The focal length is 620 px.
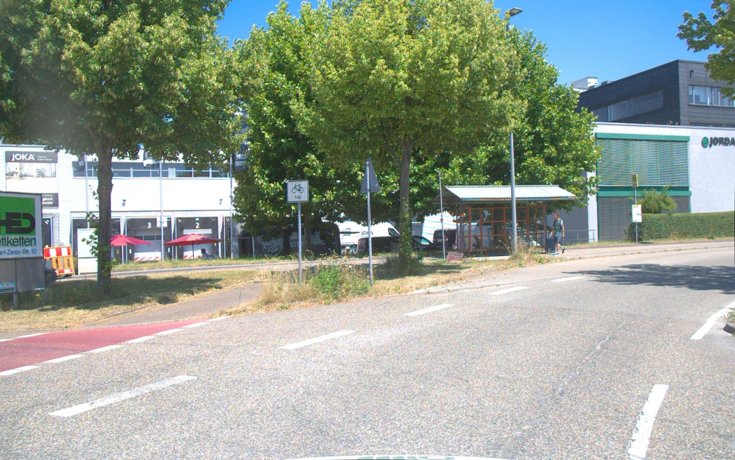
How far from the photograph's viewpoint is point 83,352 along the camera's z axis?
8655mm

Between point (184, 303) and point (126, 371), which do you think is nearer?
point (126, 371)

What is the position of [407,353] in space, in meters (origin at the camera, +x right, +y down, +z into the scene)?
(0.41, 1.46, 7.46)

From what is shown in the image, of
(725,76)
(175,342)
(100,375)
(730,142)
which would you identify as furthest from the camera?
(730,142)

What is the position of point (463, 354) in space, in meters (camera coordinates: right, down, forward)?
(1.05, 1.42, 7.24)

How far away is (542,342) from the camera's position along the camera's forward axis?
797 centimetres

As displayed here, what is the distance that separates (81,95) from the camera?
12435 mm

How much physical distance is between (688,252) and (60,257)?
77.8 ft

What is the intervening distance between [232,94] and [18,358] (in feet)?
29.3

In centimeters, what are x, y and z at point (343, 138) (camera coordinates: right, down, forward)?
(-79, -218, 1620)

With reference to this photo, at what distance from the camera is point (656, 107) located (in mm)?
66935

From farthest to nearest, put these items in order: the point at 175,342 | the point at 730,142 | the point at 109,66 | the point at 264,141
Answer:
the point at 730,142
the point at 264,141
the point at 109,66
the point at 175,342

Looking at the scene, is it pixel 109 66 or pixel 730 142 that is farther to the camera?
pixel 730 142

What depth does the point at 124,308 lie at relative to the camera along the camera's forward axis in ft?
43.4

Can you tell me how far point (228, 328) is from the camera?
32.7 ft

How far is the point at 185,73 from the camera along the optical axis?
13139 mm

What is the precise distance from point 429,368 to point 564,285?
27.2 ft

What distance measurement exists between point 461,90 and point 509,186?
12.1 m

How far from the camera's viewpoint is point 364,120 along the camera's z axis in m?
16.7

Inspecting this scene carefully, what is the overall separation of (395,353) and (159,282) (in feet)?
41.5

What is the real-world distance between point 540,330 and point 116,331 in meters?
7.06

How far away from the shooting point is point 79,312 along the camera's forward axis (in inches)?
508

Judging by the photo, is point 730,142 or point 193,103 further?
point 730,142
